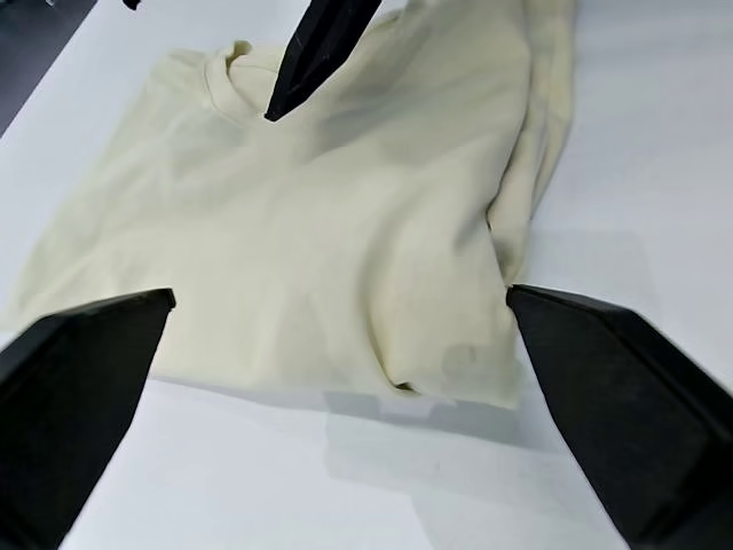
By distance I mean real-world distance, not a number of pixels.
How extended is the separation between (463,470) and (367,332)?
5.6 centimetres

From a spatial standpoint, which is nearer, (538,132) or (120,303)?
(120,303)

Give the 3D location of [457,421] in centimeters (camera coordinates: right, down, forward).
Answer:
(3.2, 4.6, 12.1)

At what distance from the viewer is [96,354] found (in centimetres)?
6.9

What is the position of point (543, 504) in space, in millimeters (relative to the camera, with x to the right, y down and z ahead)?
(54, 65, 105)

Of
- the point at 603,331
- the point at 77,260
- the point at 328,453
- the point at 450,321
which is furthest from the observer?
the point at 77,260

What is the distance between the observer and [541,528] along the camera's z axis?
103mm

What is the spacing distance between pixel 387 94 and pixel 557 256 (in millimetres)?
134

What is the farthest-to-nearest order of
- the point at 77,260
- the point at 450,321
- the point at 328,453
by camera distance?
1. the point at 77,260
2. the point at 328,453
3. the point at 450,321

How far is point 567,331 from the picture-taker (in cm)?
7.3

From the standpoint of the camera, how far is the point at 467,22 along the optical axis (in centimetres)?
19.1

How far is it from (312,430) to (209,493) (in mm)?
54

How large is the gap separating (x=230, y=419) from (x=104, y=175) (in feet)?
0.92

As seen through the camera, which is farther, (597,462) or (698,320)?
(698,320)

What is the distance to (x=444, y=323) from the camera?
0.10m

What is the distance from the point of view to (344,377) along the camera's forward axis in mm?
131

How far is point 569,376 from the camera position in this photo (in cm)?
7.2

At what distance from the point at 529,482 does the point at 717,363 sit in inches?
2.65

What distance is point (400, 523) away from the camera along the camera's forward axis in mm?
118

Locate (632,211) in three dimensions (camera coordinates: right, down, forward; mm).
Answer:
(100, -30, 131)

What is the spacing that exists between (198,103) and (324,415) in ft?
0.93

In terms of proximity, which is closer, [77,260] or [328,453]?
[328,453]

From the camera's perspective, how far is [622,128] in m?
0.15
